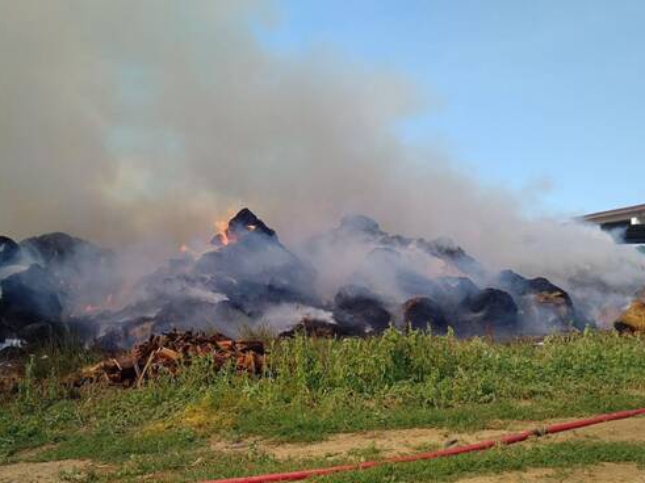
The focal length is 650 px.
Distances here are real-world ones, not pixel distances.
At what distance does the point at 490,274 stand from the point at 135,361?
18.6 metres

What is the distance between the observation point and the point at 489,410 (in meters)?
8.56

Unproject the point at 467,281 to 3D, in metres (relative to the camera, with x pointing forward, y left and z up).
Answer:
(23.71, -5.22, -1.45)

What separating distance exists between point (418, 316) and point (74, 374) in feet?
38.9

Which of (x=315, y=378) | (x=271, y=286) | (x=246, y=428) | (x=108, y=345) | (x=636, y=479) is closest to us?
(x=636, y=479)

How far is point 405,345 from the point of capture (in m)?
10.7

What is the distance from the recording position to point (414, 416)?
8.22 metres

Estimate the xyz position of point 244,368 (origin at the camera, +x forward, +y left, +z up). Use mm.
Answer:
(11254, 1346, -2198)

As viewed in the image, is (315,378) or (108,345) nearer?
(315,378)

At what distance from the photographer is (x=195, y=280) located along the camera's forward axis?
68.6ft

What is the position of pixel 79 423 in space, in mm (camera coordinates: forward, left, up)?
(8850, 3339, -2500)

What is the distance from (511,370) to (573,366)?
45.3 inches

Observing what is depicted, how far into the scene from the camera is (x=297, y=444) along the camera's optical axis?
24.2 feet

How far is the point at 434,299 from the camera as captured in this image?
2280 cm

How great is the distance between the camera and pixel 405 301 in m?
22.9

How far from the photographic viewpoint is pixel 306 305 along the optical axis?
2138 cm

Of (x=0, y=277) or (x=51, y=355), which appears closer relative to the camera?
(x=51, y=355)

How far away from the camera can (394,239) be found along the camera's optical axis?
27.2 metres

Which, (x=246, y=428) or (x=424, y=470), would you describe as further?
(x=246, y=428)

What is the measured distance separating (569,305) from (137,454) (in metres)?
20.9

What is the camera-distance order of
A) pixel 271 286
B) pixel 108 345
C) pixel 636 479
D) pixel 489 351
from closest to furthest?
pixel 636 479 → pixel 489 351 → pixel 108 345 → pixel 271 286

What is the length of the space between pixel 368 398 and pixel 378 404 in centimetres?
43

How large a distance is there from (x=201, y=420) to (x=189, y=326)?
10.7 m
